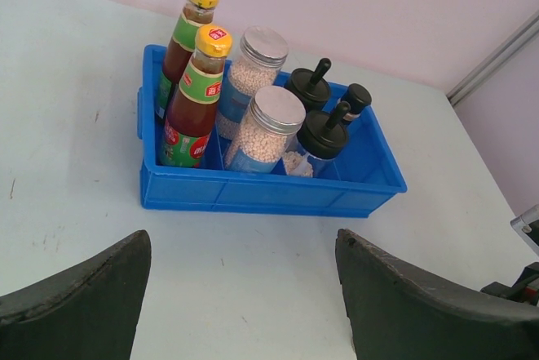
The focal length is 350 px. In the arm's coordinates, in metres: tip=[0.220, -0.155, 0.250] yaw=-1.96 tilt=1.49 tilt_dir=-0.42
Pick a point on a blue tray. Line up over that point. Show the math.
Blue tray: at (279, 197)
Going straight down, the gripper lands at: (153, 348)
Gap right in the picture: about 0.123 m
Gap up in the picture: about 0.176 m
Picture right, in the arm's axes = (cos(yaw), sin(yaw)) = (cos(-1.96), sin(-1.96)) = (-0.379, -0.925)
Picture up, in the arm's axes = (-sin(yaw), cos(yaw)) = (0.925, -0.379)
Move = gap right * picture right + gap up * picture up = 0.123 * (-0.379, -0.925) + 0.176 * (0.925, -0.379) = (0.116, -0.180) m
Goal = tip + move = (0.220, -0.155) + (0.116, -0.180) = (0.336, -0.335) m
Length of the move = sqrt(0.116^2 + (-0.180)^2) = 0.214 m
Lined up to begin with (within 0.02 m)? 0.214 >= 0.02, so no
